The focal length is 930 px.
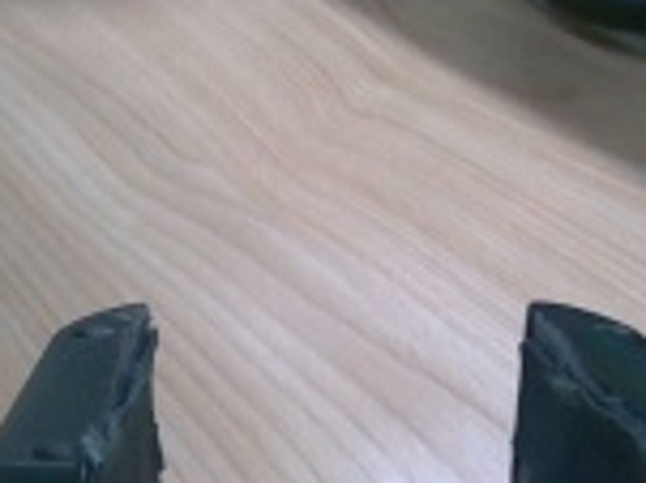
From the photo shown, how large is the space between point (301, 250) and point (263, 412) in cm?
5.4

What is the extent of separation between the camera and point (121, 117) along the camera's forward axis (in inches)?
12.81

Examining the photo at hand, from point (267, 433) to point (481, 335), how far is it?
58 mm

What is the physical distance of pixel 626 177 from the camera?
0.26m

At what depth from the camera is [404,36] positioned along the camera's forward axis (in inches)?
12.77

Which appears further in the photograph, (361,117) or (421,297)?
(361,117)

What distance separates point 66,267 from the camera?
0.915 feet

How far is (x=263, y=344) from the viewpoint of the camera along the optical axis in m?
0.24

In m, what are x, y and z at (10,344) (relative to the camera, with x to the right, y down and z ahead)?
(-0.090, 0.030, 0.262)

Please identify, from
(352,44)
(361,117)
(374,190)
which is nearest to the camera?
(374,190)

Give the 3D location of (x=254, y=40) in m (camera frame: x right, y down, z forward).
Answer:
(-0.025, -0.072, 0.341)

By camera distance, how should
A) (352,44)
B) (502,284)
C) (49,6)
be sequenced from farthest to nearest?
(49,6) → (352,44) → (502,284)

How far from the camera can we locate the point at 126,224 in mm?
286

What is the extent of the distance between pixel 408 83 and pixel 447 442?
135 mm

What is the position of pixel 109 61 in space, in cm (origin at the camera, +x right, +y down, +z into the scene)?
(-8.0, -6.7, 35.1)

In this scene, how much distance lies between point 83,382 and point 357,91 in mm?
236

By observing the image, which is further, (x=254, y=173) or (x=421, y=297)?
(x=254, y=173)

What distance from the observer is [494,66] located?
0.30m

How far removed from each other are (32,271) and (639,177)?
6.99 inches

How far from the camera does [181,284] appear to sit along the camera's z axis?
10.42 inches

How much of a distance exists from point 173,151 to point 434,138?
0.09m

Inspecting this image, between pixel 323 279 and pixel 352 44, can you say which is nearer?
pixel 323 279

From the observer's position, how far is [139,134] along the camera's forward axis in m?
0.32
